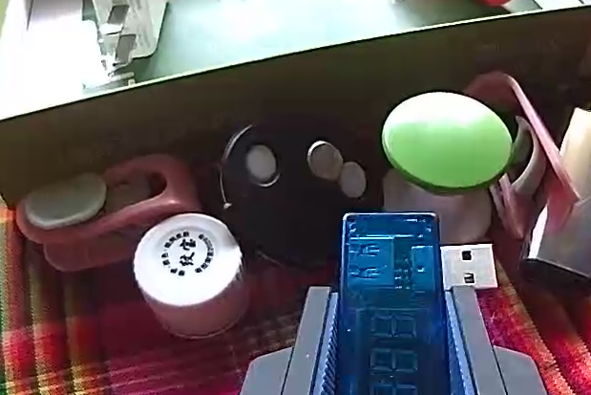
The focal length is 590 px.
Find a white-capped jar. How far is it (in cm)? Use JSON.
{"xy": [189, 269], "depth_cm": 13.0}
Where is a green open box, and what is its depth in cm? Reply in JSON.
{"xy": [311, 77], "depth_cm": 16.3}
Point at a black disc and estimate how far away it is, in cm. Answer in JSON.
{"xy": [292, 173], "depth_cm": 14.8}
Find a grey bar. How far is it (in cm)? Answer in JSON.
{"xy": [574, 202], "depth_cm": 15.7}
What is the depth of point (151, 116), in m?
0.150
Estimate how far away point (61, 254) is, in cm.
13.8
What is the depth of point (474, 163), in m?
0.144
